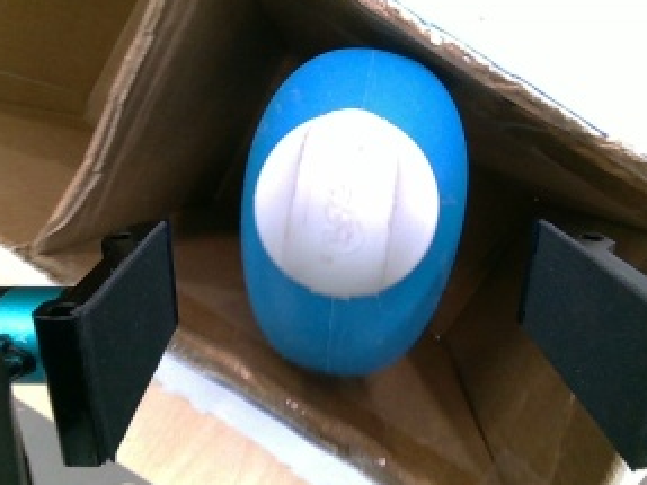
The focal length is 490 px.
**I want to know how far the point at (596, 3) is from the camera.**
25.2 centimeters

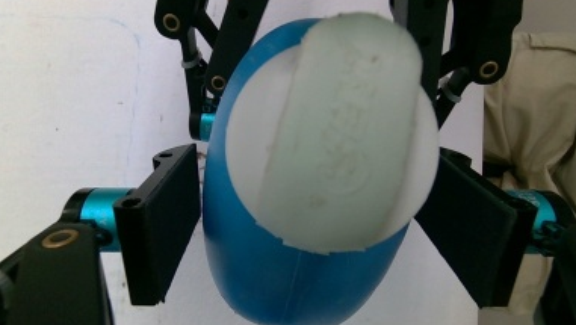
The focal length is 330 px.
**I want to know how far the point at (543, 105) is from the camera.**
39.4 centimeters

